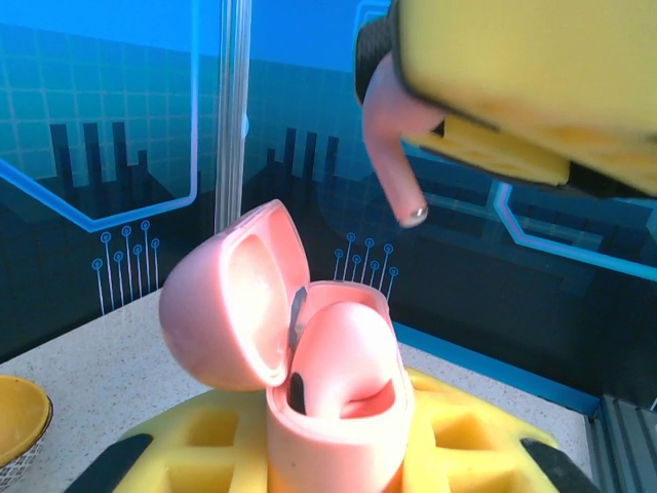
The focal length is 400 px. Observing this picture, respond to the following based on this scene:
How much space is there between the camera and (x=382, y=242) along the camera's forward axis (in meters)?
0.710

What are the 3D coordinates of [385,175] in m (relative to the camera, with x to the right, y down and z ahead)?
(0.011, -0.013, 0.075)

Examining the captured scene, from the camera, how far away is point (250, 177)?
0.796m

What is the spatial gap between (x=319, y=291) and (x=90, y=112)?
585mm

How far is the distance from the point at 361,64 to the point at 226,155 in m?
0.739

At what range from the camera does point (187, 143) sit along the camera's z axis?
0.702 m

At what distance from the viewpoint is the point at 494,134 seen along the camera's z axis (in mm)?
88

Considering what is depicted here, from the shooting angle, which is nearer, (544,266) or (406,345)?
(544,266)

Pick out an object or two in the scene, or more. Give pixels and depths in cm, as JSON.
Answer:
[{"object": "pink earbud", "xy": [390, 155], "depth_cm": 7.3}, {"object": "pink case", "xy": [339, 431], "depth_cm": 4.8}]

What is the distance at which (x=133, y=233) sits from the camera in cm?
65.5

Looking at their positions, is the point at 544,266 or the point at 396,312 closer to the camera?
the point at 544,266

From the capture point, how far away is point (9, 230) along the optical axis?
0.488 meters

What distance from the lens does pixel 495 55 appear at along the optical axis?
5.4 cm

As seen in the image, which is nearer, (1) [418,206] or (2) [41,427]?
(1) [418,206]

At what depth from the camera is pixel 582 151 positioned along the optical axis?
0.066 m

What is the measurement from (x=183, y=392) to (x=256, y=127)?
0.483 m

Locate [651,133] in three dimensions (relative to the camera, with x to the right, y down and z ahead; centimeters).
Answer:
(4.1, -1.4, 5.0)
